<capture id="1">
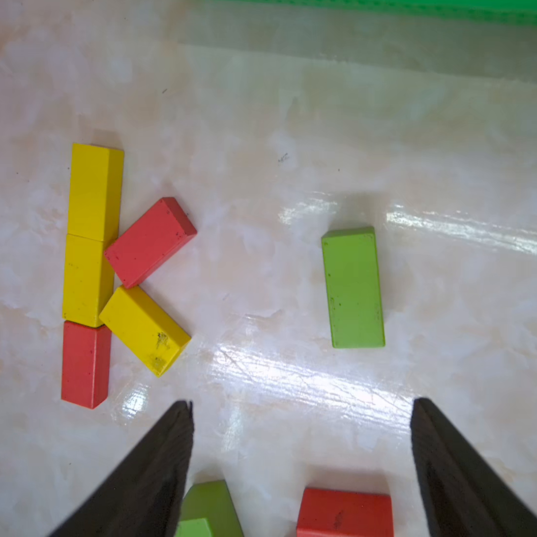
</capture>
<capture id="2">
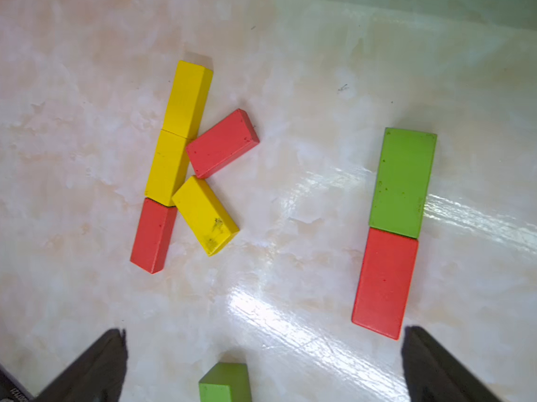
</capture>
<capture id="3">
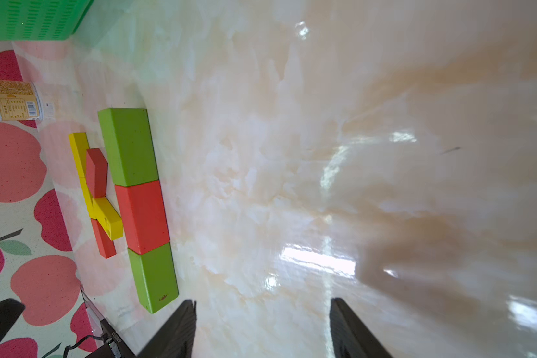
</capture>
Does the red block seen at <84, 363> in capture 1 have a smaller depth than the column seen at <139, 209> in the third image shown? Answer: Nope.
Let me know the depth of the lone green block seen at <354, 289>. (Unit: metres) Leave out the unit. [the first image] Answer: 0.187
